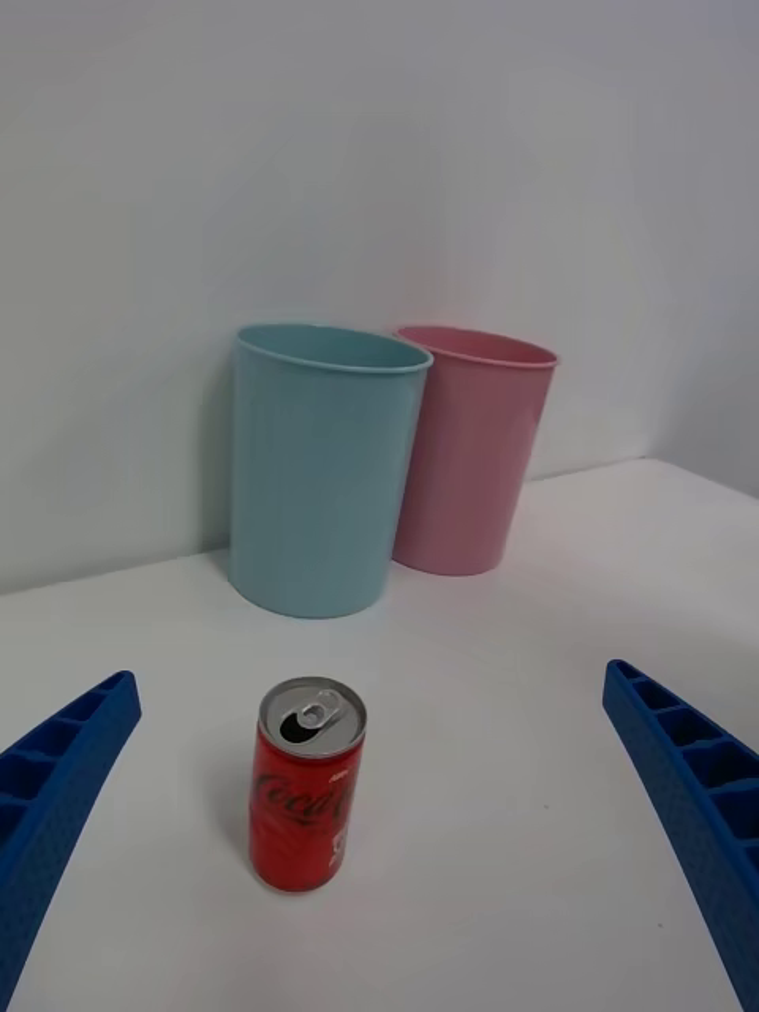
Question: Does the can measure less than 3cm from side to side? Answer yes or no.
Answer: No

Question: Say which is more distant from the camera: the pink bin or the can.
Answer: pink bin

Question: Longest visible extent of the can, in centimetres? Round it. Leave out the unit.
Answer: 11

Question: I'm wondering how far the can near (307, 761) is from the pink bin near (481, 413). [centimetres] Round it. Leave out the unit.
Answer: 36

